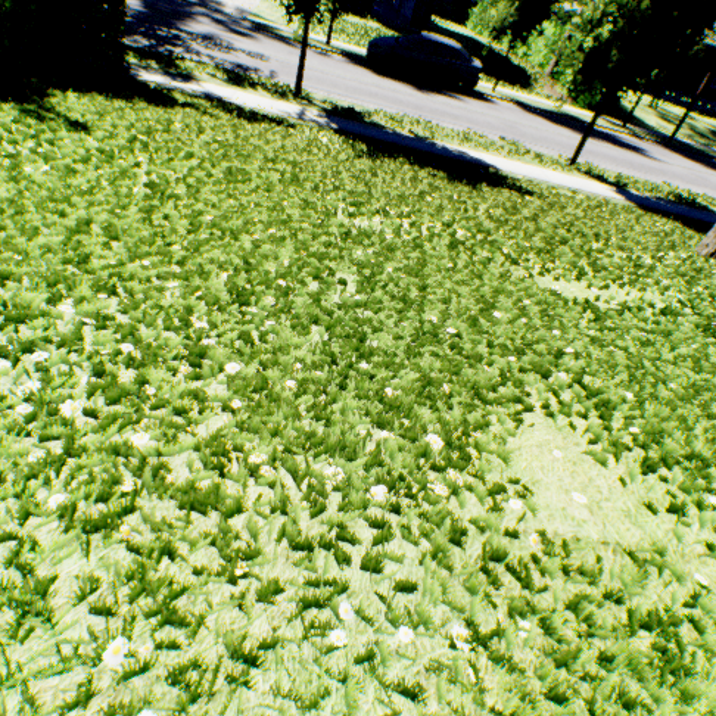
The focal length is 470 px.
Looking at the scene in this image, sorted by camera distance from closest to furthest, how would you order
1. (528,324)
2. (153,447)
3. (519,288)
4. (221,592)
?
(221,592) → (153,447) → (528,324) → (519,288)

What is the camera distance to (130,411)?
2257 millimetres

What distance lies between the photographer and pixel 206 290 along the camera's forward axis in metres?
3.31

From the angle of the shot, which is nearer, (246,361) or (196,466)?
(196,466)

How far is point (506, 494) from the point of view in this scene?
8.08ft

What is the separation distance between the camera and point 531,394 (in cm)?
320

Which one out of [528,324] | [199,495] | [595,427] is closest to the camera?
[199,495]

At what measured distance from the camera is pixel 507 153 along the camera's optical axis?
41.6 ft

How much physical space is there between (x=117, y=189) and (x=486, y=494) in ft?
14.2

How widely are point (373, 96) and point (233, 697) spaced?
16482mm

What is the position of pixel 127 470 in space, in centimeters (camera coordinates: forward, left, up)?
(203, 98, -47)

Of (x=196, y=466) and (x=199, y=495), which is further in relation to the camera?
(x=196, y=466)

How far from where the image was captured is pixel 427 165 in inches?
389

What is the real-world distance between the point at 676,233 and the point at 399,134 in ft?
22.2

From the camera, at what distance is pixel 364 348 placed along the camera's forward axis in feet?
10.5

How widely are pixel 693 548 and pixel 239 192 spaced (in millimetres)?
5059

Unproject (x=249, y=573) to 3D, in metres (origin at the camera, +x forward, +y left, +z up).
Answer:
(1.78, 0.40, -0.79)

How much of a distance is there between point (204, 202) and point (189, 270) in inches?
57.3

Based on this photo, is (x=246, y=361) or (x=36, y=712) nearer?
(x=36, y=712)

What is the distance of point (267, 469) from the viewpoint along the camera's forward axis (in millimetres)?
2155

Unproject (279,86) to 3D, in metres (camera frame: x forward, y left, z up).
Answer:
(12.30, 2.11, 7.31)

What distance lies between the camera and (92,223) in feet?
12.5

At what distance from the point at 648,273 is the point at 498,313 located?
3.80 m
